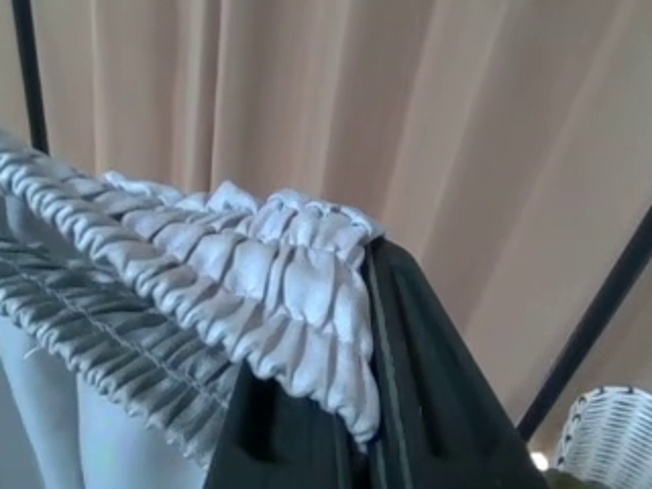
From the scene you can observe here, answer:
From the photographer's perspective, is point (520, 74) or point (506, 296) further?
point (506, 296)

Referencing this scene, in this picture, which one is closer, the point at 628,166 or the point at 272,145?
the point at 628,166

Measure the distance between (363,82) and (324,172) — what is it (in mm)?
155

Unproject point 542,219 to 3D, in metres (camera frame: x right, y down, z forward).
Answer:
(0.283, -0.032, 0.878)

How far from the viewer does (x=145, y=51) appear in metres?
1.003

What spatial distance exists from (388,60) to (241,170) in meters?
0.325

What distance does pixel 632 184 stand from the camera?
2.610 feet

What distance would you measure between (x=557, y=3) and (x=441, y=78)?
15.5cm

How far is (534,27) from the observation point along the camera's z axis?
750 millimetres

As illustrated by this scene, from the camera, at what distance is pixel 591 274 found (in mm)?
885

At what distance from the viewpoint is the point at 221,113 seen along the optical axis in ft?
3.320

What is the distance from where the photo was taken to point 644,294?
34.22 inches

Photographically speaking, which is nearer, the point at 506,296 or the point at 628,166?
the point at 628,166

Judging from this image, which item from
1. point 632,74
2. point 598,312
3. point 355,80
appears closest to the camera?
point 598,312

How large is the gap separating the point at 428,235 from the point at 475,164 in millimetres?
135

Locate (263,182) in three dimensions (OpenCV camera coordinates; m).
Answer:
(-0.097, -0.097, 1.061)

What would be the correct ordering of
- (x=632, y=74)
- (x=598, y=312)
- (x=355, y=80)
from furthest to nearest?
(x=355, y=80), (x=632, y=74), (x=598, y=312)

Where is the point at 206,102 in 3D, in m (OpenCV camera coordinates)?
(-0.180, -0.214, 1.016)

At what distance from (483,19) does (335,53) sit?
0.642 ft

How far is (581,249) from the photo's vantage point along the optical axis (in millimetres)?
874

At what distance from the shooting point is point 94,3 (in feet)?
3.304

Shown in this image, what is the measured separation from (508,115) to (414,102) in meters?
0.118

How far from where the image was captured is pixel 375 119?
91.1cm
